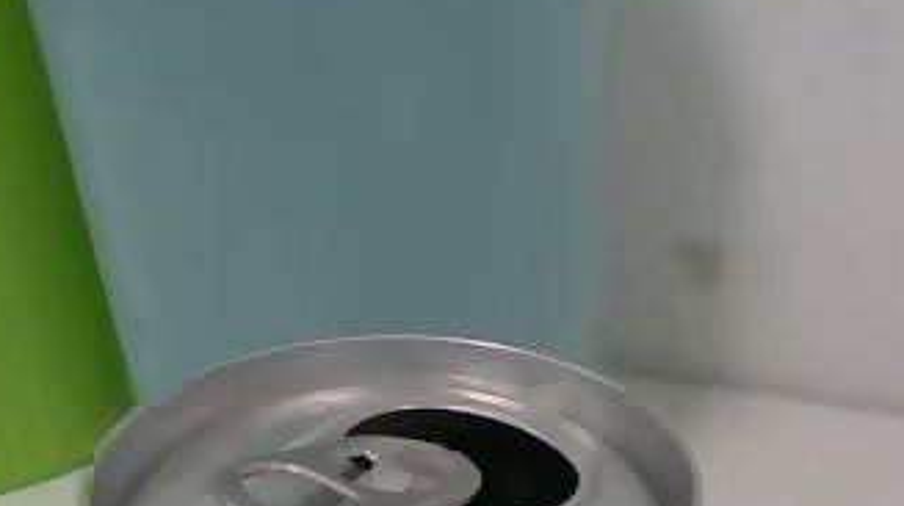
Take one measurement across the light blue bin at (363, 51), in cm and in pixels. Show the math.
True span ≈ 13.5 cm
Opposite edges: (63, 113), (587, 49)
Apparent span = √((587 - 63)² + (113 - 49)²) = 528 px
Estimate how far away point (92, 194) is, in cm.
29.1
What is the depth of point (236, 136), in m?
0.25
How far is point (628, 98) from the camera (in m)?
0.38
